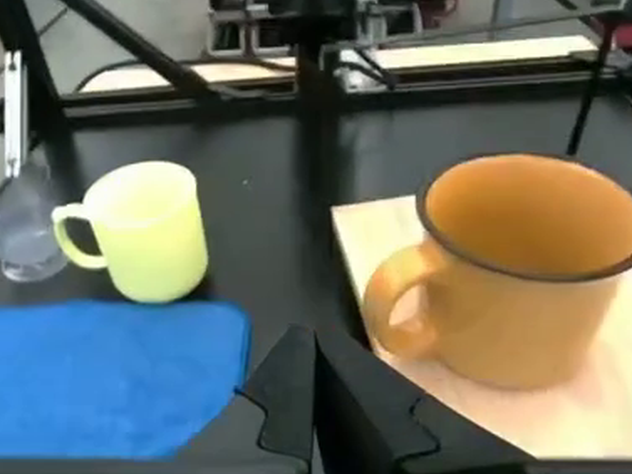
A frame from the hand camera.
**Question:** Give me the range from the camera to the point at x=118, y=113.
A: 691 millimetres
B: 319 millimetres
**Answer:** A

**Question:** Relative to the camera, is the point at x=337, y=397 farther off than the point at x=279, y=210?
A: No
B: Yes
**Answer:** A

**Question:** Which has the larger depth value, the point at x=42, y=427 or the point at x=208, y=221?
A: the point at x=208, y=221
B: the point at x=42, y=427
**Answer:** A

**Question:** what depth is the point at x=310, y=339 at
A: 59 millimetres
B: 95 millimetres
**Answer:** B

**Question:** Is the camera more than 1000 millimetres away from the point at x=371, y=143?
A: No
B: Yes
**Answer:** A

